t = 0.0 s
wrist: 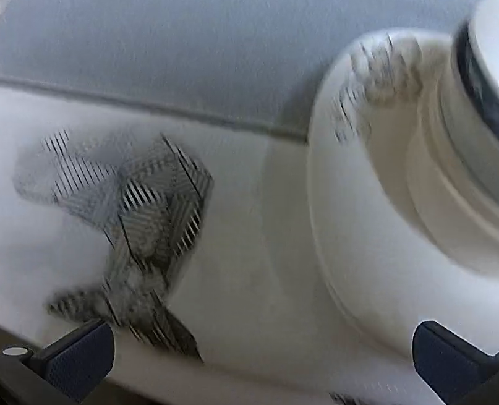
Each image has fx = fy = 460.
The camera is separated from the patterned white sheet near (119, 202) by 24.9cm.
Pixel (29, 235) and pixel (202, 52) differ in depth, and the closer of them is pixel (29, 235).
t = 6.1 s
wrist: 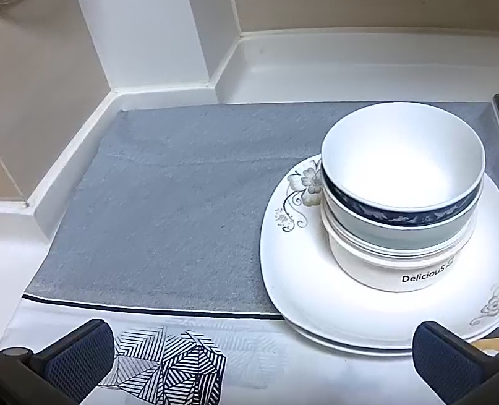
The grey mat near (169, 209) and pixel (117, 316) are 13.5cm apart.
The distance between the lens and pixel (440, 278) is 35.7cm.
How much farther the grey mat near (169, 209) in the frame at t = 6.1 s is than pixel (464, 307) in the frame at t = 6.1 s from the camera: 16.0cm.
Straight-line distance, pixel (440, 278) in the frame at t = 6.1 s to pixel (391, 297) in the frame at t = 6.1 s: 4.6cm.
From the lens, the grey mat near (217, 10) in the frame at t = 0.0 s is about 32.8cm away.
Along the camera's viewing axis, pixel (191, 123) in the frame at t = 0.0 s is 27.6cm out.
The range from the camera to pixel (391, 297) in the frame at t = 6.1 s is 35.7cm.
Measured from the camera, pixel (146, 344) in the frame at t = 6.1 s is 38.2cm away.
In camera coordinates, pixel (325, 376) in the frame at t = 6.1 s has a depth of 33.0cm.
